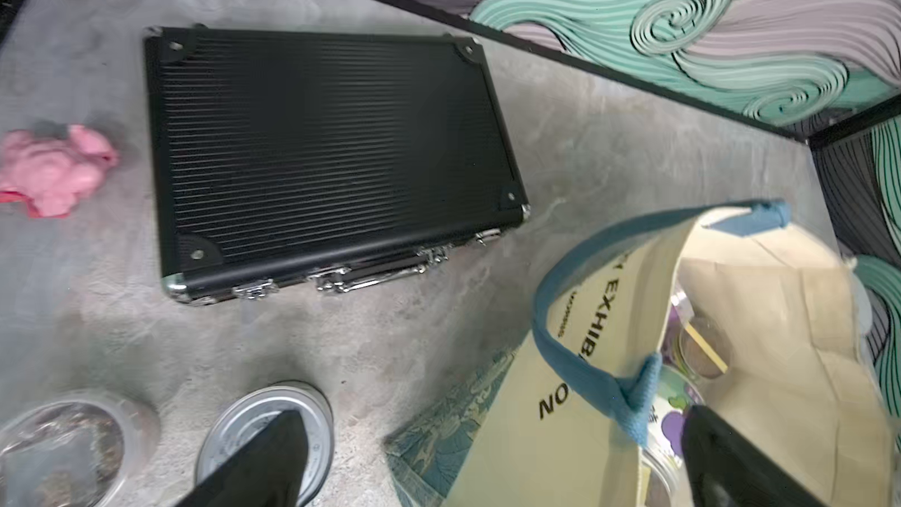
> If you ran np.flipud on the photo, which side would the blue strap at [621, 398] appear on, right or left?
Right.
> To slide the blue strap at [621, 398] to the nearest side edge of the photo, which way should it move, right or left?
Right.
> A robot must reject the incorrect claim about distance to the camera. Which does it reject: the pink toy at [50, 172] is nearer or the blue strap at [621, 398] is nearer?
The pink toy is nearer.
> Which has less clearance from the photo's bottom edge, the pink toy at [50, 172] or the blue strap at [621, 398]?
The blue strap.
